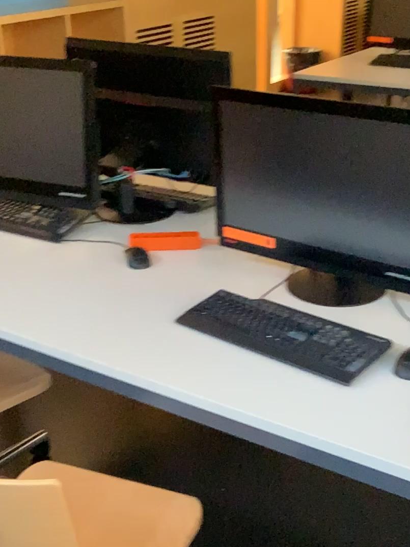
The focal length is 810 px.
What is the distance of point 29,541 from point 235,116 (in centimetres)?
109

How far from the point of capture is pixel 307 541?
7.15ft

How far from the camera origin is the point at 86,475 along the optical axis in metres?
1.71

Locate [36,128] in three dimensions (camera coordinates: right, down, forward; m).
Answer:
(-0.46, -0.40, 2.28)

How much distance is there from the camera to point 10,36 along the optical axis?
428 cm

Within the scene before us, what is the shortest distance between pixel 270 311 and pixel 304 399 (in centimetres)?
35

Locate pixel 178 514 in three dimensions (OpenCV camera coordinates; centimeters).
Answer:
(-5, 46, 154)

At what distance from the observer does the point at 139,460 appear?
255 centimetres

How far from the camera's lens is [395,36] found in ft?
15.6

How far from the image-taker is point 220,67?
2374mm

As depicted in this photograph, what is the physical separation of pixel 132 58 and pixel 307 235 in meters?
0.91

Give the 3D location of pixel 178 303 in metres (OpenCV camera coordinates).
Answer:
(-0.06, 0.07, 1.91)

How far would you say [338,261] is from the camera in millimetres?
1957

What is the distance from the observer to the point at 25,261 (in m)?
2.17

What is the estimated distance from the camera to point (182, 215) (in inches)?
96.2
